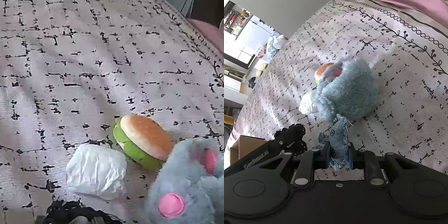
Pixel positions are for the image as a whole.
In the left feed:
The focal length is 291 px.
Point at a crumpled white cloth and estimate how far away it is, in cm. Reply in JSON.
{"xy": [96, 173], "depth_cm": 21.2}
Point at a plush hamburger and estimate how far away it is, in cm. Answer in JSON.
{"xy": [143, 140], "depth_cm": 23.7}
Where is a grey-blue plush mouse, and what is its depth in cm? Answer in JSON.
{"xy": [199, 191], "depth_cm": 17.4}
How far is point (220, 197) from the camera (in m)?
0.17
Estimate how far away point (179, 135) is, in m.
0.28
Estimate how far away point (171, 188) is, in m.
0.18
